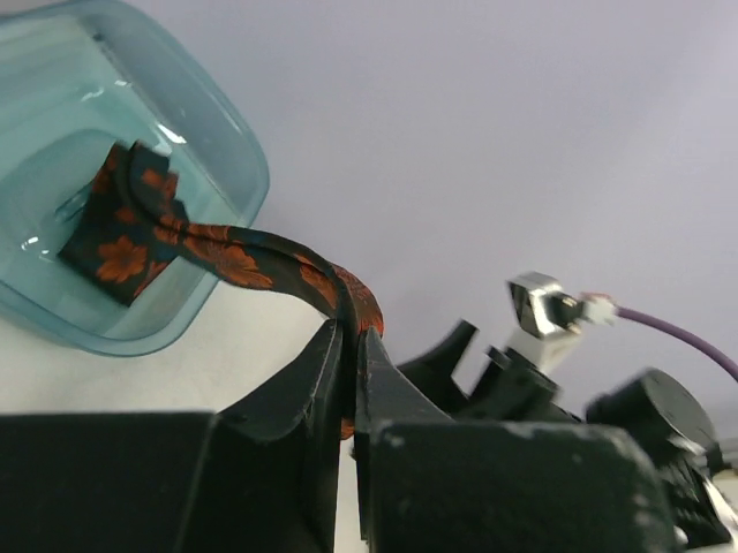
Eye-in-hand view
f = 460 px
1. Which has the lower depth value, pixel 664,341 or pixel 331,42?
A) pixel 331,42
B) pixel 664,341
A
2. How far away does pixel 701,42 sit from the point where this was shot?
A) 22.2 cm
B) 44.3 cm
B
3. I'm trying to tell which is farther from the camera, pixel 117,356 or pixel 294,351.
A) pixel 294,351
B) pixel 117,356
A
